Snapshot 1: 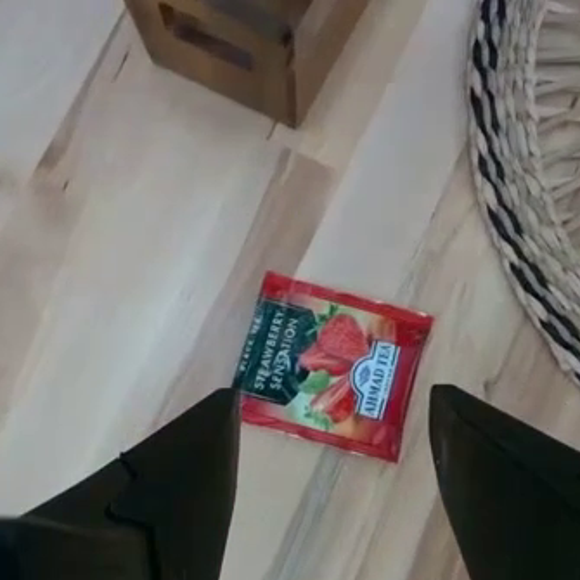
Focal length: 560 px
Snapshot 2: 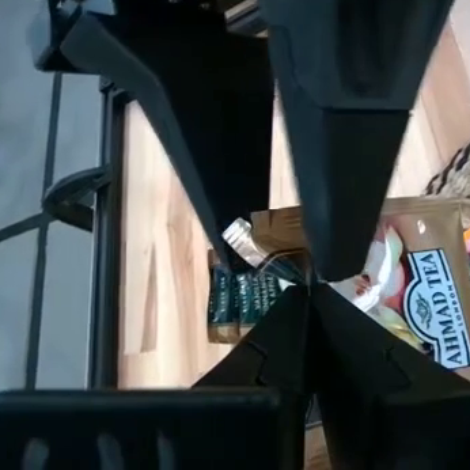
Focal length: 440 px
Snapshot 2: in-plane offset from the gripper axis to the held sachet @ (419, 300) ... Right 27 millimeters, up 1 millimeter
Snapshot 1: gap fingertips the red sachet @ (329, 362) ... 133 millimeters
